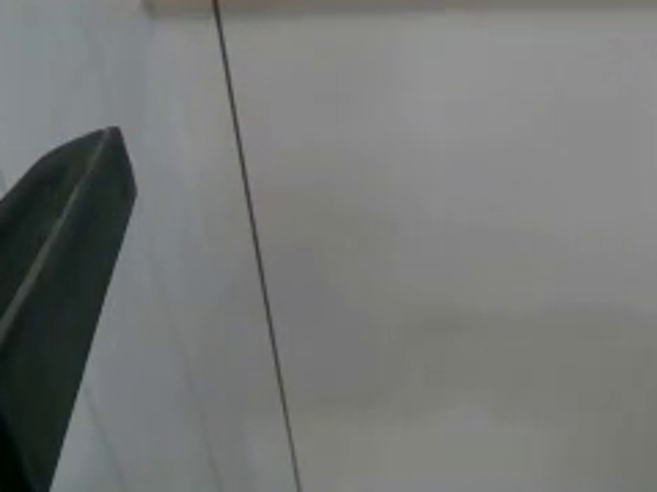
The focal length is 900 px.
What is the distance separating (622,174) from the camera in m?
0.53

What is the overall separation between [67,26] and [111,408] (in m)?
0.16

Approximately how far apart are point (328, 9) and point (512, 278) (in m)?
0.25

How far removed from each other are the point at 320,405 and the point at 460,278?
17.7 cm

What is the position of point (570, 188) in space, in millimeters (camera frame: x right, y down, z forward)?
(150, -36, 541)

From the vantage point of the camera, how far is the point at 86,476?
1.181 feet

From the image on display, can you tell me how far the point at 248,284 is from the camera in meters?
0.61

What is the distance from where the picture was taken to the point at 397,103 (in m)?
0.49

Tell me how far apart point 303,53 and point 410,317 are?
0.24 metres

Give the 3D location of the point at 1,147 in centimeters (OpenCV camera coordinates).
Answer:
(-9.6, -3.0, 26.9)

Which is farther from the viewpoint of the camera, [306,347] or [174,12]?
[306,347]

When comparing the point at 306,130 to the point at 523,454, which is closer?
the point at 306,130

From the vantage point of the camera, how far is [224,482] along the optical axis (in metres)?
0.64

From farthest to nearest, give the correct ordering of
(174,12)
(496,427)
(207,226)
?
1. (496,427)
2. (207,226)
3. (174,12)

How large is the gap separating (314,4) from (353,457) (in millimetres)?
448

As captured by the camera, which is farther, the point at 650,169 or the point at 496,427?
the point at 496,427

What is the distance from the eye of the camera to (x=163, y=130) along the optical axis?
46.5 centimetres

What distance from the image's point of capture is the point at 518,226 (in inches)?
22.33

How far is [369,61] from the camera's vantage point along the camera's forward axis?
18.35 inches

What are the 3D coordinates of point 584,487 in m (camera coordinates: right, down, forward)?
(0.233, 0.219, 0.807)

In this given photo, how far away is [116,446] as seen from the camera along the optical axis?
1.306ft

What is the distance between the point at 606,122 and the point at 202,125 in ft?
0.75

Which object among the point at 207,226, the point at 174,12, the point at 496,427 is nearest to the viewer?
the point at 174,12
